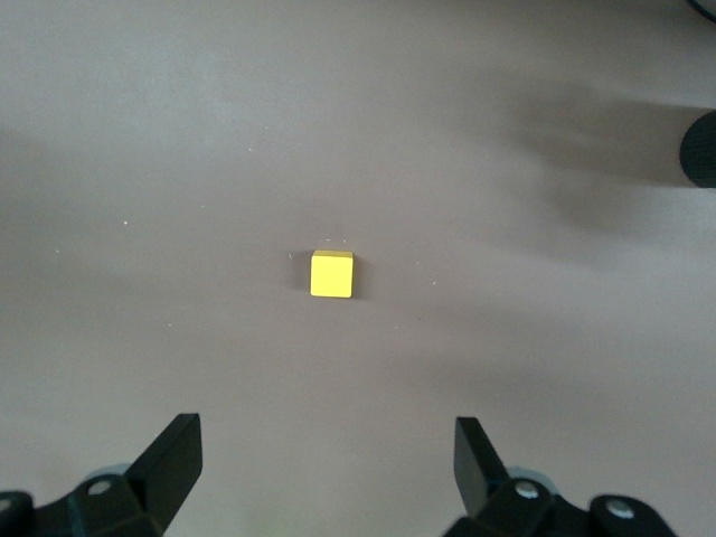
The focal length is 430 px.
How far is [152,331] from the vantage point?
590 millimetres

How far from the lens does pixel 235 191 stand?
21.71 inches

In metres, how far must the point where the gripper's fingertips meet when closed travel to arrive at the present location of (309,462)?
0.519

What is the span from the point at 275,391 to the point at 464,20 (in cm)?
53.4

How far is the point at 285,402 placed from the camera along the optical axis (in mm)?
610

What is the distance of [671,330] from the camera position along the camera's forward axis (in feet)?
1.913

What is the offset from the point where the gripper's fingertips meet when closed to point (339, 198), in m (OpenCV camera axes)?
(-0.016, -0.151, 0.388)

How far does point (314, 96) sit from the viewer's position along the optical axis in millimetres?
528

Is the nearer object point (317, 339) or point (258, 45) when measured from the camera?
point (258, 45)

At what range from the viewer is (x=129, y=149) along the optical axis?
0.542m

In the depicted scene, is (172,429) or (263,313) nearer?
(172,429)

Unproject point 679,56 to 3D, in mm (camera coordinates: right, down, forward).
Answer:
(382, -256, 515)

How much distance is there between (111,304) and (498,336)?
527 mm

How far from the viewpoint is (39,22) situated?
51.4 cm

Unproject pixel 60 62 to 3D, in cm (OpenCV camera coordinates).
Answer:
(-36.5, -25.4, 52.2)

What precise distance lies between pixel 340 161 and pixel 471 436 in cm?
45.6

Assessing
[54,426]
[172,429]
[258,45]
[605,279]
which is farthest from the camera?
[54,426]

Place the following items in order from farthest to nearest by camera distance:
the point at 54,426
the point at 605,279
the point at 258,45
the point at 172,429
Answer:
the point at 54,426 → the point at 605,279 → the point at 258,45 → the point at 172,429

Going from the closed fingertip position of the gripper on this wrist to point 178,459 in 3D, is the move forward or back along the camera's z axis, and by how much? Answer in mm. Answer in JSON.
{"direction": "back", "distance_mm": 32}

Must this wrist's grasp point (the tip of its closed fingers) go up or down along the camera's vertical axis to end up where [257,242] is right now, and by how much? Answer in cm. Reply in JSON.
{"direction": "up", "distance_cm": 9.6}

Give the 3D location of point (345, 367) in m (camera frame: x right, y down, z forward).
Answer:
(-0.022, 0.134, 0.598)

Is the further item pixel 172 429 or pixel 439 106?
pixel 439 106

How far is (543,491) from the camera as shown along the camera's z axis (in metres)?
0.103

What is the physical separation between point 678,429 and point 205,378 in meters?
0.675

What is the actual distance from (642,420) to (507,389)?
0.662 feet

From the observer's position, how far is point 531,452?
62.2 centimetres

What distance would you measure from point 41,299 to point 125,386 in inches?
6.40
